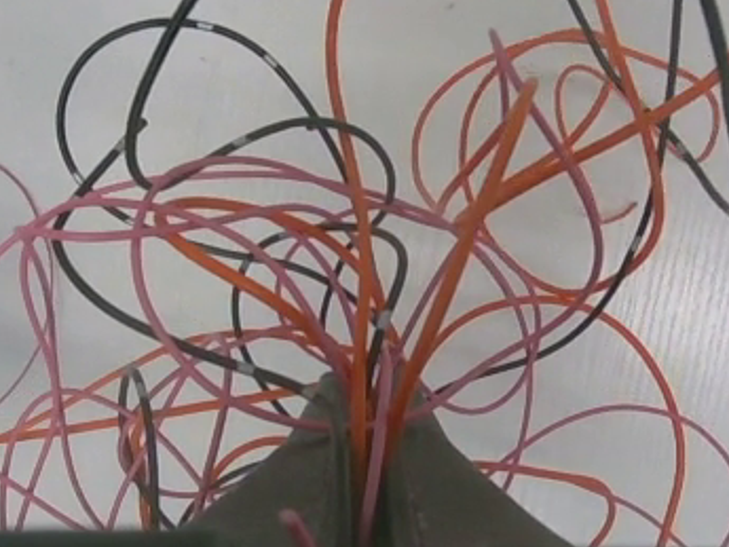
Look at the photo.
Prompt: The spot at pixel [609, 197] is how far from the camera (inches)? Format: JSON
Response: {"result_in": 11.8}

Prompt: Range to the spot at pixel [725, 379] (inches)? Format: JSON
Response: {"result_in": 11.5}

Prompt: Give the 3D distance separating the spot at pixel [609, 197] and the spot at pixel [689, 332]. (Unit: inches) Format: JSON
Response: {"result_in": 2.2}

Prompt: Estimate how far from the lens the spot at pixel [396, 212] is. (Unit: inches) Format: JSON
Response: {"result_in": 12.3}

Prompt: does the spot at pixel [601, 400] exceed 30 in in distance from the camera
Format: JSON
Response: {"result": false}

